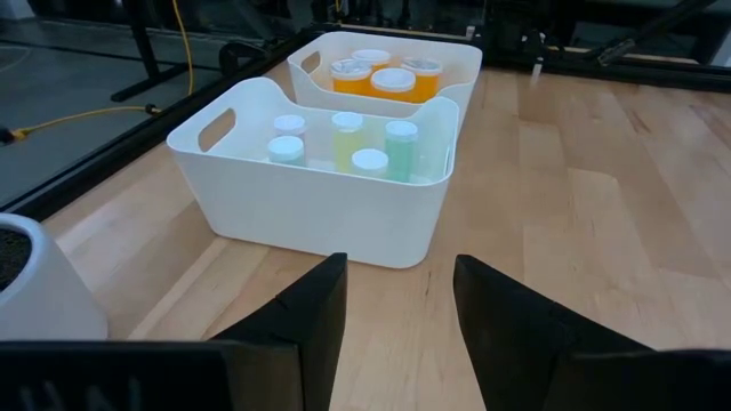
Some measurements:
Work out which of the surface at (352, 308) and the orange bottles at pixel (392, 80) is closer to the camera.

The surface at (352, 308).

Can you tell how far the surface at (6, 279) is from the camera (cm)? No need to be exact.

18 cm.

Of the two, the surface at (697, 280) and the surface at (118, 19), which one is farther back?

The surface at (118, 19).

